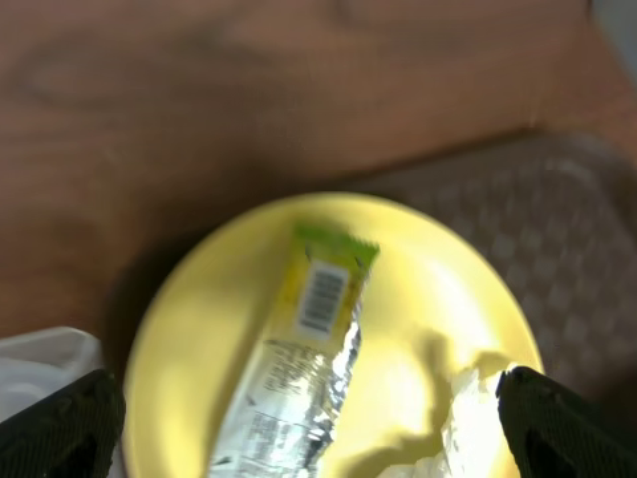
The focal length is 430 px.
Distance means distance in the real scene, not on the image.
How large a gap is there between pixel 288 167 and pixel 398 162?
0.205 feet

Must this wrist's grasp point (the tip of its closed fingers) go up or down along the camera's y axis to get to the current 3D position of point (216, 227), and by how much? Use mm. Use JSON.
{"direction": "up", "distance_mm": 40}

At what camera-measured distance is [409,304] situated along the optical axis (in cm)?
21.7

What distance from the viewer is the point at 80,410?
7.7 centimetres

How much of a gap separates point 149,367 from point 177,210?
0.083 metres

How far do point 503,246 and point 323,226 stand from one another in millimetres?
103

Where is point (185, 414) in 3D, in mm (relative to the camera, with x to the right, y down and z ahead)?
(-60, 79, 192)

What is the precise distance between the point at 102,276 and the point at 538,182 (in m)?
0.245

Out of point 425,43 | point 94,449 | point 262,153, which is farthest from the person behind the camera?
point 425,43

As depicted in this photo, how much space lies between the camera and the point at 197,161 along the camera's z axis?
0.784ft

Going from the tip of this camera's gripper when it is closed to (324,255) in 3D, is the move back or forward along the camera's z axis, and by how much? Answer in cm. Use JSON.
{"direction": "forward", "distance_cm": 10.1}

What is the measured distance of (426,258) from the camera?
0.703 ft

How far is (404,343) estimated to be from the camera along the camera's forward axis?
0.213m

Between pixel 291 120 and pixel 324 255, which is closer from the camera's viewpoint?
pixel 324 255

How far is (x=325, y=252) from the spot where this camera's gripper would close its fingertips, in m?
0.105

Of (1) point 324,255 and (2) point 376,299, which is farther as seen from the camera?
(2) point 376,299

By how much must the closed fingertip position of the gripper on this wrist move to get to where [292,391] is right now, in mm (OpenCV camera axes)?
(-8, 29, 83)

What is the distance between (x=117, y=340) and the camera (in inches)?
8.10

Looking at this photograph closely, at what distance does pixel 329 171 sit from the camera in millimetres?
244

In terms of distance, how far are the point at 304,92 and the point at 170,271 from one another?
0.428ft

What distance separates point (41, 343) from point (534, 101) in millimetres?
304

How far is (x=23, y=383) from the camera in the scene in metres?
0.190

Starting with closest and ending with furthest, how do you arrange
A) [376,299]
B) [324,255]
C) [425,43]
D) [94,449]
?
1. [94,449]
2. [324,255]
3. [376,299]
4. [425,43]

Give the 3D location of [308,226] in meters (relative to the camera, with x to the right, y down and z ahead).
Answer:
(-0.005, -0.006, 0.207)

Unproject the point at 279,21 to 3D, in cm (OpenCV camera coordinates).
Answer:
(-2.5, -13.8, 27.3)

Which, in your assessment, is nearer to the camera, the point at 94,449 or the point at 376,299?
the point at 94,449

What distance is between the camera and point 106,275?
21.5 centimetres
